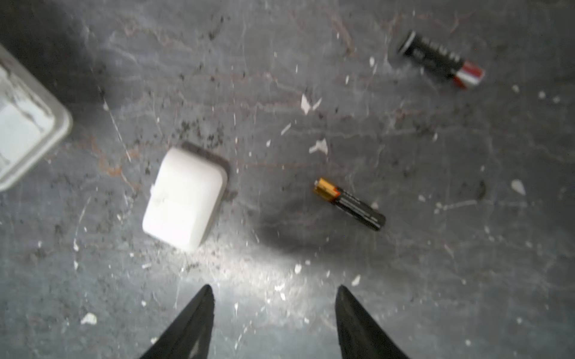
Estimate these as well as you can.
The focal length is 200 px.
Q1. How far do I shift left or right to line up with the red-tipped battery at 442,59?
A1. Roughly 88 mm to the right for the red-tipped battery at 442,59.

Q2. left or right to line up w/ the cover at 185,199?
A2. Confirmed: left.

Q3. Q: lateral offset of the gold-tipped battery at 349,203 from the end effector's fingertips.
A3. 46 mm to the right, approximately.

